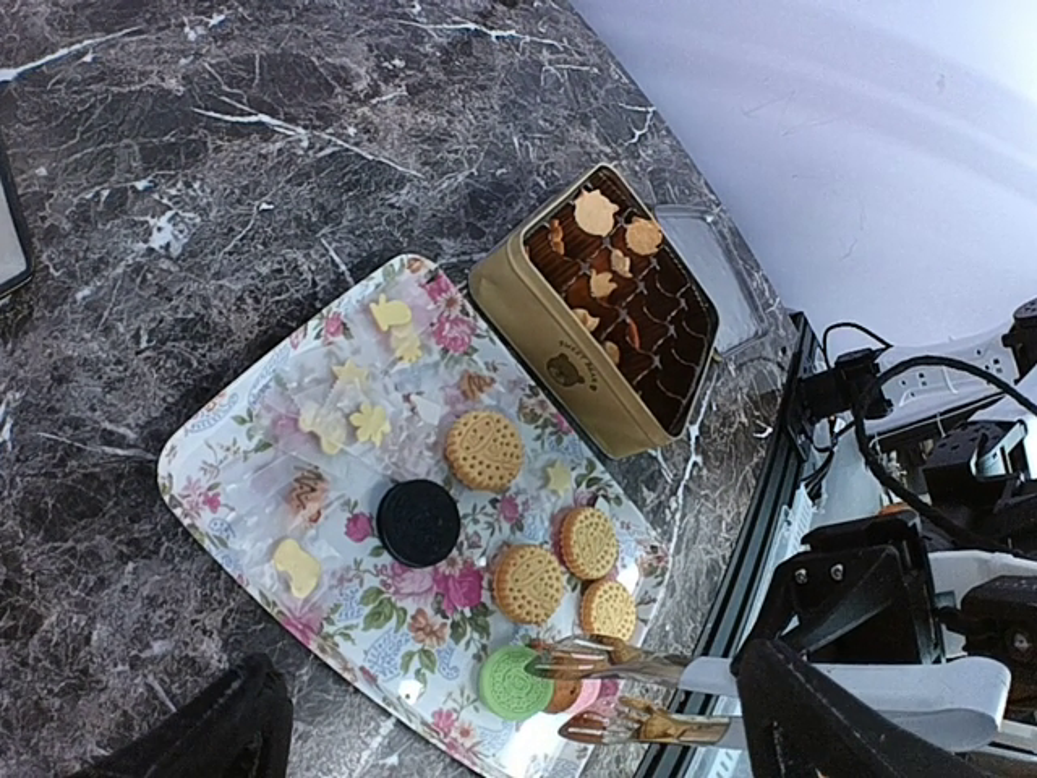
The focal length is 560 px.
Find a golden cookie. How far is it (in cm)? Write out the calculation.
Location: (483, 441)
Endpoints: (485, 412), (485, 490)
Size in pixels = 490 - 412 = 78 px
Real size ~ 4.6 cm
Depth = focal length * real size / size in pixels = 560 * 4.6 / 78 = 33.0 cm
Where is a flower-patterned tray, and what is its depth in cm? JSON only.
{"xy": [409, 632], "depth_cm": 26.7}
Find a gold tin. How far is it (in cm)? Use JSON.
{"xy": [632, 406], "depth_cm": 36.4}
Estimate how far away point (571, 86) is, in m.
0.579
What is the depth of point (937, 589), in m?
0.189
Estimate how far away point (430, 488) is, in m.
0.289
